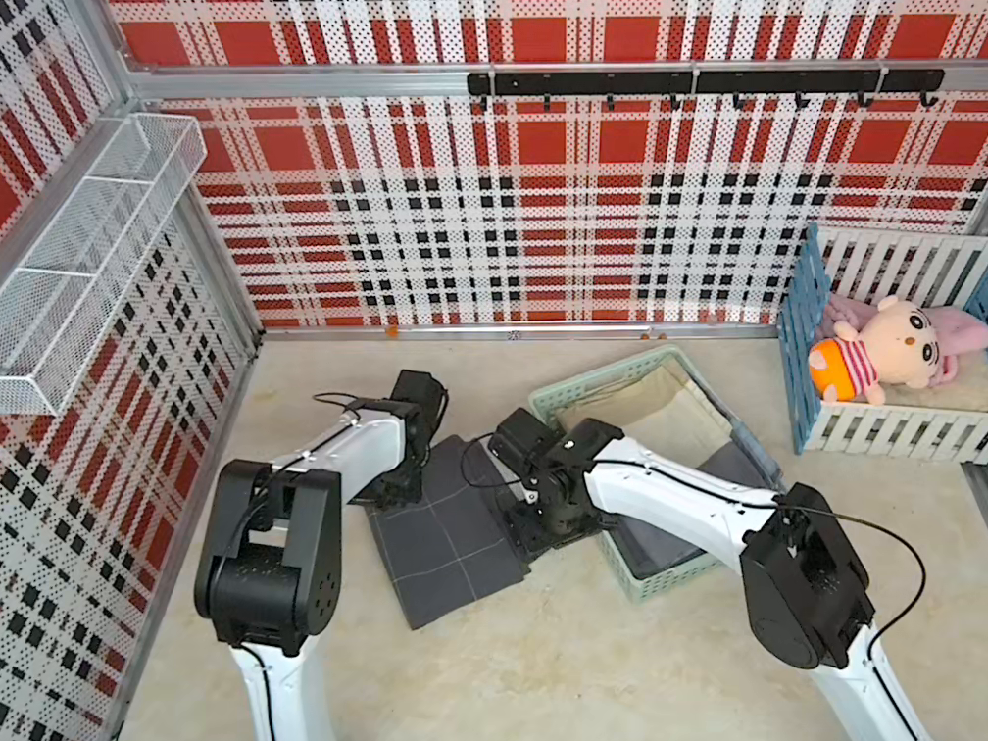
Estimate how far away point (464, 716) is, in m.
0.842
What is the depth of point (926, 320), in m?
0.991
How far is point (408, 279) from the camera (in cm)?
122.4
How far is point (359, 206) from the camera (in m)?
1.095
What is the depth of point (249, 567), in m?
0.543
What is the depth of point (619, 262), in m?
1.204
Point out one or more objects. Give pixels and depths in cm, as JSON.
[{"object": "cream fluffy crib mattress", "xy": [975, 382], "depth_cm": 104.9}, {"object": "pink plush doll", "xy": [872, 346], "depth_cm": 98.7}, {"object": "blue white toy crib", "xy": [985, 271], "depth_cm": 111.3}]
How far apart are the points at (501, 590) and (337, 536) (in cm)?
39.0
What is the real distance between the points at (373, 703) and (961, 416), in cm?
86.6
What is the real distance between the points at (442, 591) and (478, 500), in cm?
14.1
